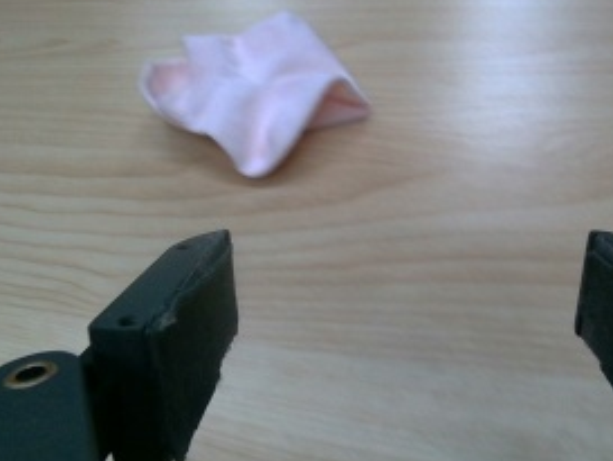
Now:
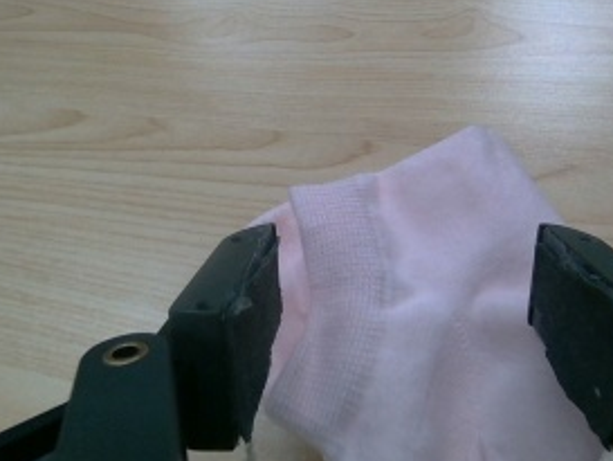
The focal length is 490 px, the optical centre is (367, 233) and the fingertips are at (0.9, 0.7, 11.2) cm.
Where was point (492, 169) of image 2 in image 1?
[291, 27]
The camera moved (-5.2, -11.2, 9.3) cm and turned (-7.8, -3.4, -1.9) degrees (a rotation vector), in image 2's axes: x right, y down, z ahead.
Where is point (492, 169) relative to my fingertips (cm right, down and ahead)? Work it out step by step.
Same point in image 1: (291, 27)
Lens distortion: small
Without the rotation = (291, 27) rotated by (7.8, 3.4, 1.9) degrees = (325, -57)
Parallax in y = -57 − 169 = -226 px
Pixels from centre = -57 − 233 = -290 px
Depth = (focal length × move down − pixels from centre × move ahead) ÷ parallax = (490 × (-11.2) − (-290) × 9.3) ÷ (-226) = (-5488 − (-2697)) ÷ (-226) = -2791 ÷ (-226) = 12.3 cm
Right of the camera = (x − centre x) × depth ÷ focal length = (492 − 367) × 12.3 ÷ 490 = 3.1 cm
Down from the camera = (y − centre y) × depth ÷ focal length = (169 − 233) × 12.3 ÷ 490 = -1.6 cm
Offset = (right, down, depth) − fingertips = (3.1, -1.6, 12.3) − (0.9, 0.7, 11.2) = (2.2, -2.3, 1.1) cm
Would closing now pinch that exact spot? no
